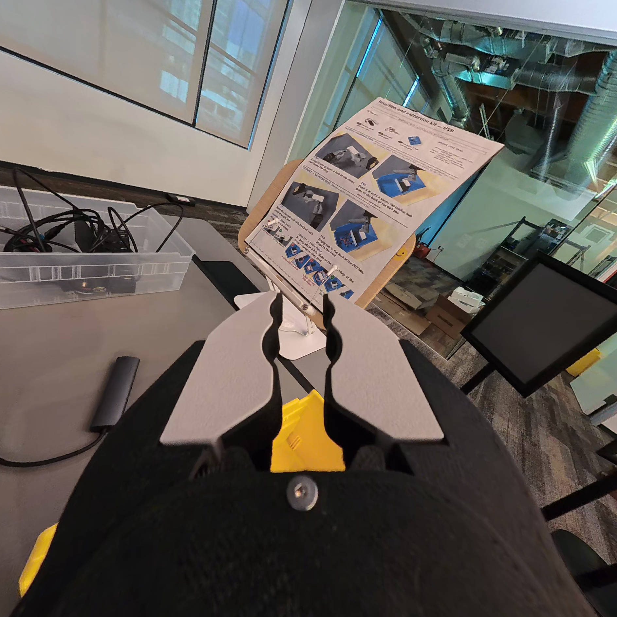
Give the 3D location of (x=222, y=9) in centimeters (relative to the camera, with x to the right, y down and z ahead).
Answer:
(-76.6, -267.7, 234.8)

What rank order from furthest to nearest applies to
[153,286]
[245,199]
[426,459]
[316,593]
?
[245,199] > [153,286] > [426,459] > [316,593]

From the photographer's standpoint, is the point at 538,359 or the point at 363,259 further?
the point at 538,359

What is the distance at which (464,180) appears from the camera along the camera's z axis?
0.433 metres

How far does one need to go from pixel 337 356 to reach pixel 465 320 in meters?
3.477

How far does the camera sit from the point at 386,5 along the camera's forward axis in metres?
2.432

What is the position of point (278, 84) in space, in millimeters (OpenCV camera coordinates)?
(-339, -2556, 2999)

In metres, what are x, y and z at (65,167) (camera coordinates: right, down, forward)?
(-2.064, -1.210, 2.230)

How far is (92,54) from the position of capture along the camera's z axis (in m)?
1.999

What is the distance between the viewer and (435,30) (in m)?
2.928

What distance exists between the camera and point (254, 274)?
0.791 m

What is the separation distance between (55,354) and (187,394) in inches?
16.85

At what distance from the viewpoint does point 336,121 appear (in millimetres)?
3999

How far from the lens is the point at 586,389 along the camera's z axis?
335.1 cm

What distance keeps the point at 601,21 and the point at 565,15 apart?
21.0cm

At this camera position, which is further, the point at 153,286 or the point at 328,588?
the point at 153,286

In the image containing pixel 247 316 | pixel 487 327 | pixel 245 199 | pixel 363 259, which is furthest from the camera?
pixel 245 199

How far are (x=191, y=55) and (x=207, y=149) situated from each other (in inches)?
29.53

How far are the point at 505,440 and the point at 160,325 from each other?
8.004 feet

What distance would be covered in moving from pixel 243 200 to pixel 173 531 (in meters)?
3.995

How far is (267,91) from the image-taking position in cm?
296.7

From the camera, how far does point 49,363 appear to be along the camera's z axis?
0.349 m

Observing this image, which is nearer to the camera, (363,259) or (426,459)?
(426,459)
